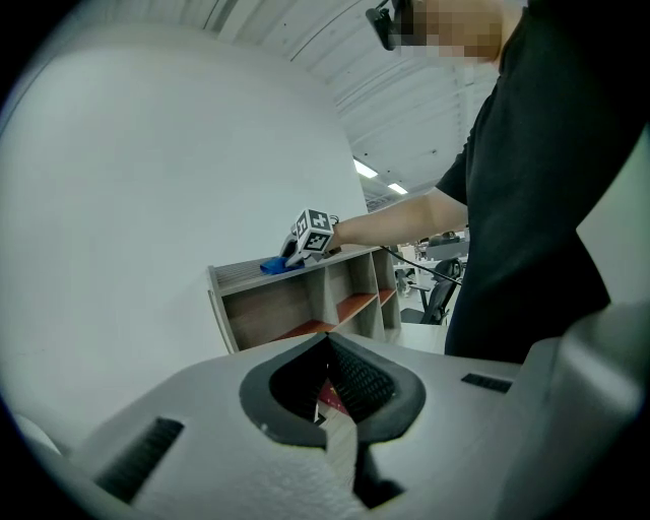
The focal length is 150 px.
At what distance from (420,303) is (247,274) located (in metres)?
3.043

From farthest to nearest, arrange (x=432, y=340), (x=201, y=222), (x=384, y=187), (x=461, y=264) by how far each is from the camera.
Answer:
(x=384, y=187) → (x=461, y=264) → (x=432, y=340) → (x=201, y=222)

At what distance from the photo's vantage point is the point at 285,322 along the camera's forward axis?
493 millimetres

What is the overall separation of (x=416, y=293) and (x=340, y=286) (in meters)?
3.095

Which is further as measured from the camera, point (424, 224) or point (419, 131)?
point (419, 131)

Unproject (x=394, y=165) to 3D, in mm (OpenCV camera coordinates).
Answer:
(1584, -2117, 3042)

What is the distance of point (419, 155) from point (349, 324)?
12.347ft

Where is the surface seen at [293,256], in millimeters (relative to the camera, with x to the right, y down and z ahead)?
(-89, -1, 413)

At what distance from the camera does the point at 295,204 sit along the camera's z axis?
59.4 cm

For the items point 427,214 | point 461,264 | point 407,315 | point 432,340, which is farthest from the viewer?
point 407,315

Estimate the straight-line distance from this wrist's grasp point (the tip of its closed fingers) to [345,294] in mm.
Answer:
643

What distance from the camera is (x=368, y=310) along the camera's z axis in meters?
0.742

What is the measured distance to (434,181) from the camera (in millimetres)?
4077

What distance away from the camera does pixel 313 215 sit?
1.093 feet

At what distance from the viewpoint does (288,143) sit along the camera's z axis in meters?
0.610

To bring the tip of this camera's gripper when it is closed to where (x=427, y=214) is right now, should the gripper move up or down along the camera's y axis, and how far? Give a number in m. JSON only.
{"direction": "up", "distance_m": 0.148}

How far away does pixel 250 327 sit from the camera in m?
0.405

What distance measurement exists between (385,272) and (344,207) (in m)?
0.469

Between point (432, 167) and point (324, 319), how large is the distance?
15.143 ft

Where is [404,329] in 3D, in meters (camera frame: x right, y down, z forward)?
(0.511, 0.471, 0.873)

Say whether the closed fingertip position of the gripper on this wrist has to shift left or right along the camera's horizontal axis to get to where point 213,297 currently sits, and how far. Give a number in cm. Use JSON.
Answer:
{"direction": "left", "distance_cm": 25.3}

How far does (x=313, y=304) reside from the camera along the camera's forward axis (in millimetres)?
551

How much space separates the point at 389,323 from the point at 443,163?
4.327 m

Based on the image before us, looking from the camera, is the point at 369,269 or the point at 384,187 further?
the point at 384,187

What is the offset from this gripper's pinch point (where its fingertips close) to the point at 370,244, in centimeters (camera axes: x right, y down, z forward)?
(10.5, -8.6, 26.8)

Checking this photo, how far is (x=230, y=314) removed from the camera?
370 mm

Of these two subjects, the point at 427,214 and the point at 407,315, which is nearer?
the point at 427,214
